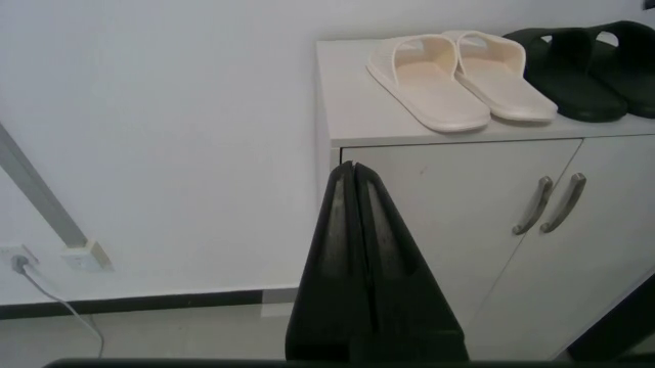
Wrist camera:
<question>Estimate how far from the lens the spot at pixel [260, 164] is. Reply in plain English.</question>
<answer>The camera is separated from the spot at pixel [260, 164] by 60.2 cm.</answer>
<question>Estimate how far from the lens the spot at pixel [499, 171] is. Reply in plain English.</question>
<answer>The camera is separated from the spot at pixel [499, 171] by 31.8 cm.</answer>
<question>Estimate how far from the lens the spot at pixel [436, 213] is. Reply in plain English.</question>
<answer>The camera is separated from the spot at pixel [436, 213] by 34.7 cm.</answer>
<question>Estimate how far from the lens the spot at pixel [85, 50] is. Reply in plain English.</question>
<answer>The camera is separated from the spot at pixel [85, 50] by 46.1 cm.</answer>
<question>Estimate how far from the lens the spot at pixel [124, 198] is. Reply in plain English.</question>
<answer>The camera is separated from the spot at pixel [124, 198] by 63.2 cm.</answer>
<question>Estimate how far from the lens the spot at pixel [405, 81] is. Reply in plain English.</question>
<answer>The camera is separated from the spot at pixel [405, 81] by 33.0 cm.</answer>
